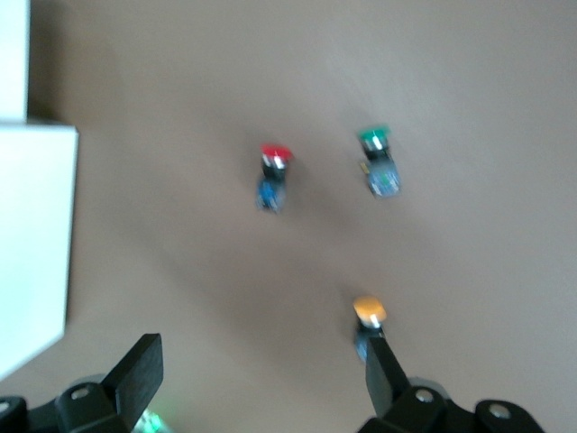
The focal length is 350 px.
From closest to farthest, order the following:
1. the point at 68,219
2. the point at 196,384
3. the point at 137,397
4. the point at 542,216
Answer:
the point at 137,397, the point at 542,216, the point at 68,219, the point at 196,384

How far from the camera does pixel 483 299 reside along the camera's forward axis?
46.0 cm

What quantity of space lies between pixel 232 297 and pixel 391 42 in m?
0.404

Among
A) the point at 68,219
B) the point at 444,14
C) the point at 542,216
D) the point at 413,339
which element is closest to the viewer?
the point at 444,14

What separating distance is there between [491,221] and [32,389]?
0.840 meters

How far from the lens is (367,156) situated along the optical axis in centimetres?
42.7

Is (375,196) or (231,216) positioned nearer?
(375,196)

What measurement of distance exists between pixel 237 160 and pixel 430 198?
0.840 feet

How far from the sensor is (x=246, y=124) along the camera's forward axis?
45.7 centimetres

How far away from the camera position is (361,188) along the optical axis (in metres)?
0.452

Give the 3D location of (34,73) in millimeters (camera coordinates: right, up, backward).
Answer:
(-365, 206, -492)

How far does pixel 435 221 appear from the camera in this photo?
445 mm

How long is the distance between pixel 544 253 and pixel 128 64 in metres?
0.591

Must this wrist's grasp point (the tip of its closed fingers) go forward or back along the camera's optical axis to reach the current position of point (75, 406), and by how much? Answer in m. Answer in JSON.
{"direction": "back", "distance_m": 0.064}

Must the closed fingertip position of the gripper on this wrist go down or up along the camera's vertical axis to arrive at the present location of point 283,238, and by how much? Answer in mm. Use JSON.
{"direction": "up", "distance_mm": 31}

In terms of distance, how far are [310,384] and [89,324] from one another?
1.271 feet

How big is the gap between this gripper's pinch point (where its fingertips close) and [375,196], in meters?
0.324

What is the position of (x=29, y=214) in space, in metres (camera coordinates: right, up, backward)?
(-0.345, 0.005, -0.456)

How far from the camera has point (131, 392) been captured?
0.396ft

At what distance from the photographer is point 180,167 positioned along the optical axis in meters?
0.489

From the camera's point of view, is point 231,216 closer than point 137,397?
No

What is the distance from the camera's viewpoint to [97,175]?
51.7 centimetres

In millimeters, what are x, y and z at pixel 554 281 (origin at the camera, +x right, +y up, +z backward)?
(334, -81, -438)

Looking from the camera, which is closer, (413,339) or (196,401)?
(413,339)

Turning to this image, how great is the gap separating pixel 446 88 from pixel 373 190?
14.4 cm

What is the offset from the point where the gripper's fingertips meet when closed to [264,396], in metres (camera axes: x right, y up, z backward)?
(-0.032, -0.231, -0.401)

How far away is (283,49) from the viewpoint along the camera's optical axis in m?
0.426
